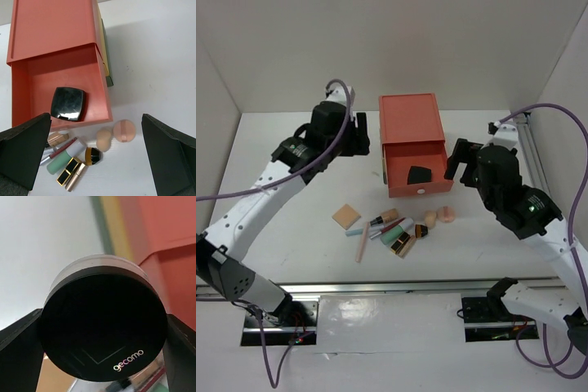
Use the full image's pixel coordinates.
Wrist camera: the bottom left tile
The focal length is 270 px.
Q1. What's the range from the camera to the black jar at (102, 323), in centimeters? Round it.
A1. around 13 cm

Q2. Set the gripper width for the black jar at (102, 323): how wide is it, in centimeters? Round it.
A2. around 6 cm

